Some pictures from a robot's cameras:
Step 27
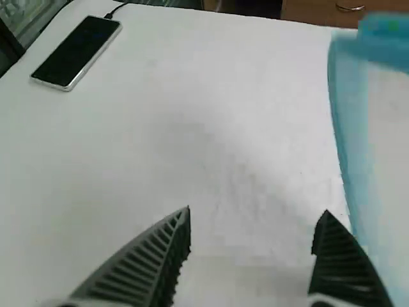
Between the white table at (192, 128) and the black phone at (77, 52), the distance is 19.9 centimeters.
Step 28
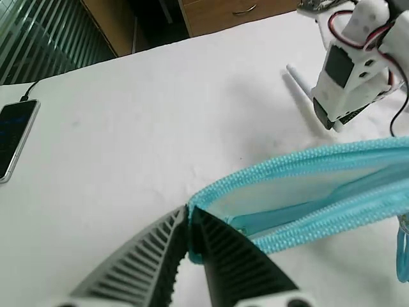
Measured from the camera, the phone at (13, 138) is 50.8 centimeters away.
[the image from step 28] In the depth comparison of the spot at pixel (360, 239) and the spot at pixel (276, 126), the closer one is the spot at pixel (360, 239).
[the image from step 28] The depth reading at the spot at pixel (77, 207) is 39.6 centimeters.
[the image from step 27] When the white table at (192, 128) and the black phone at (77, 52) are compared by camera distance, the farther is the black phone.
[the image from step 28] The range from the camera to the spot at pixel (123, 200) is 38.4 centimeters.
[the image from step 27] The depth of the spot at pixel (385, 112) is 33.6 centimeters.
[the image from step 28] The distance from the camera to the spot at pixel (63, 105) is 52.1 centimeters.
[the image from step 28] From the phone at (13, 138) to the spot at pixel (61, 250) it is 25.2 centimeters.
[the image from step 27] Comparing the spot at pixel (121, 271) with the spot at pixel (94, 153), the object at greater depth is the spot at pixel (94, 153).
